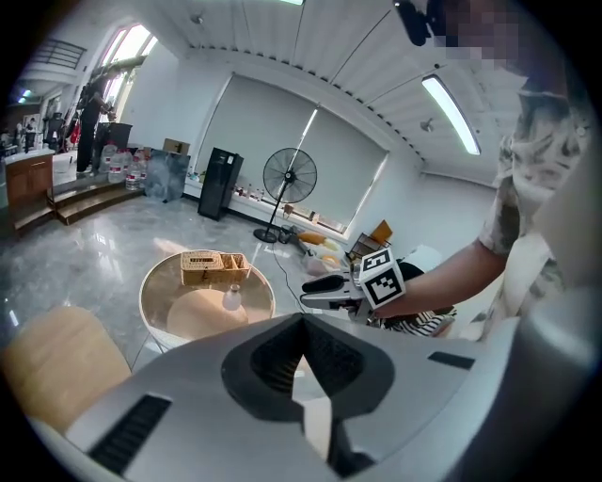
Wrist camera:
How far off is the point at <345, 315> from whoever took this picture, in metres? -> Around 1.5 m.
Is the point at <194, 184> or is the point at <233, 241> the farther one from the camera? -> The point at <194, 184>.
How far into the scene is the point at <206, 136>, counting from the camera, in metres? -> Around 2.1 m.
